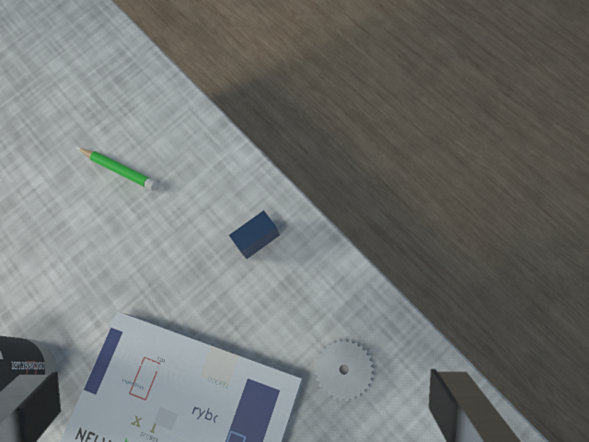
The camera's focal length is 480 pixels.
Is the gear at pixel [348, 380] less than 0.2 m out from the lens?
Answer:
no
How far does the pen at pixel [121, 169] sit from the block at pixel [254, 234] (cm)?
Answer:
14.5 cm
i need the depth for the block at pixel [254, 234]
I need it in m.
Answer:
0.387 m
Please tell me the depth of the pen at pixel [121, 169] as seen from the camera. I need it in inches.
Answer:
17.1 in
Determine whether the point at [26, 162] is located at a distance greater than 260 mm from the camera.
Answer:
yes
